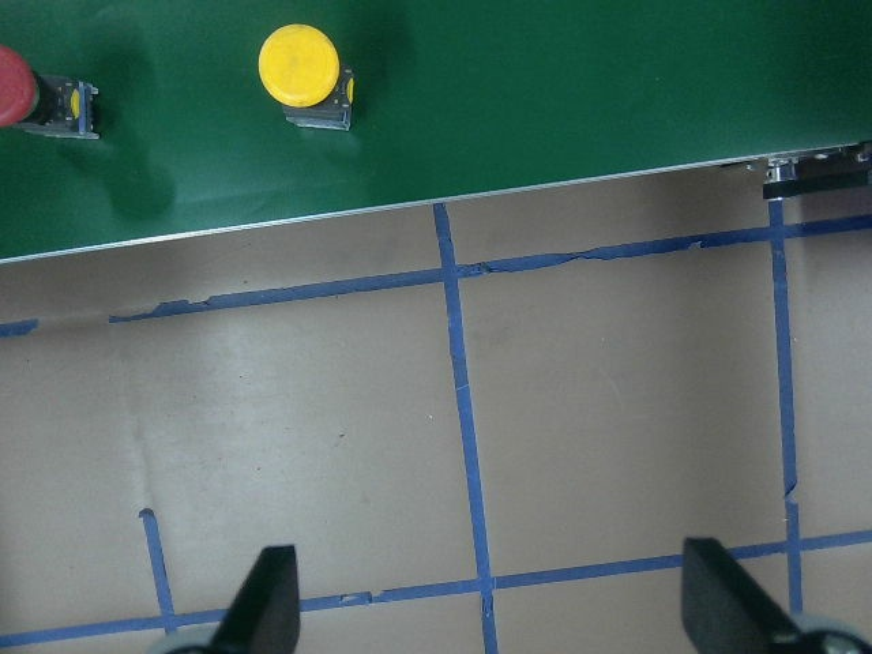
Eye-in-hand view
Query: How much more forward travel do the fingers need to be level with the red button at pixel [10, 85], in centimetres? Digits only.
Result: 16.9
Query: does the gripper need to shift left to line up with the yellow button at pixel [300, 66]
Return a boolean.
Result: True
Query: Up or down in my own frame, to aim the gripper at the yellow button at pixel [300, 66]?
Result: up
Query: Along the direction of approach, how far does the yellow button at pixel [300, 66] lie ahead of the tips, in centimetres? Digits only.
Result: 18.4
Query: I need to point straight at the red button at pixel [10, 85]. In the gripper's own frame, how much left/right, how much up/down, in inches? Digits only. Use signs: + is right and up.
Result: -8.9, 6.3
